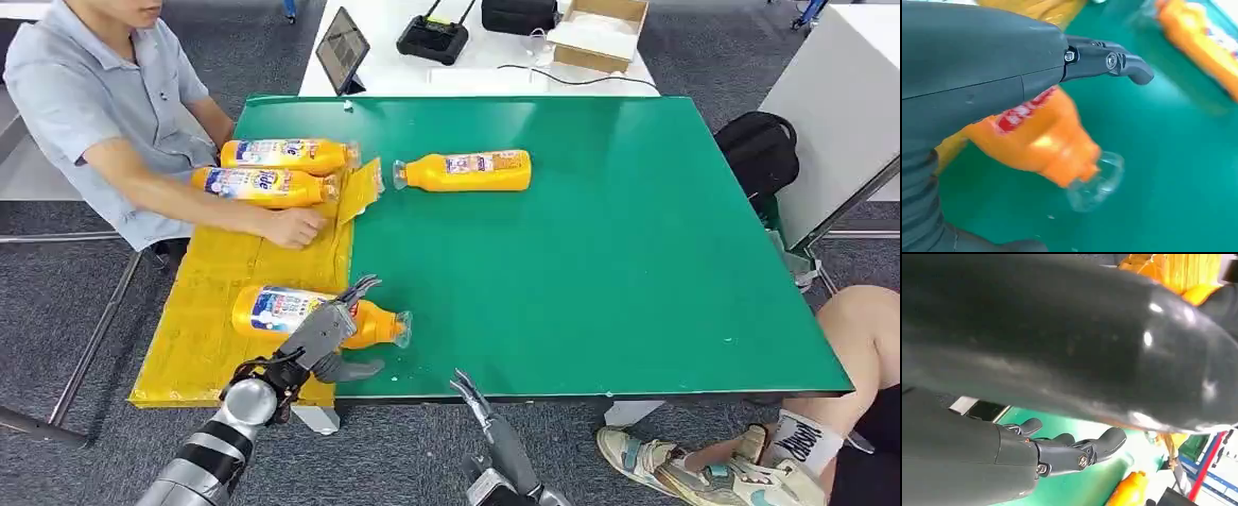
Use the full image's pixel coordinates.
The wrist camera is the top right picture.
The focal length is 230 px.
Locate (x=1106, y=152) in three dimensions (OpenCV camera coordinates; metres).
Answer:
(0.044, 0.032, 0.262)

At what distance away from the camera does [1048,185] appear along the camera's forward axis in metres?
0.222

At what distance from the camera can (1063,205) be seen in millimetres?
220

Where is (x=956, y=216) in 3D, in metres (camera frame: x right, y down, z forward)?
(-0.089, 0.072, 0.186)

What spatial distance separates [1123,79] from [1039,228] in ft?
0.734

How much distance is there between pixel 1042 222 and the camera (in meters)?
0.206

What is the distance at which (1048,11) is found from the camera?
31.1 centimetres

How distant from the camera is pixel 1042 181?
0.724ft

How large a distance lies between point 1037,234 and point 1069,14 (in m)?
0.285

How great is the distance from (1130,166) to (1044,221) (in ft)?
0.400

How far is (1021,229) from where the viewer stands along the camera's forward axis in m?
0.197

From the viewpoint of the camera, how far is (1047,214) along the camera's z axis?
0.211m

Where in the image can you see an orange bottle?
[1038,142]

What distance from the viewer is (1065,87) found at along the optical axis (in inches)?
10.82
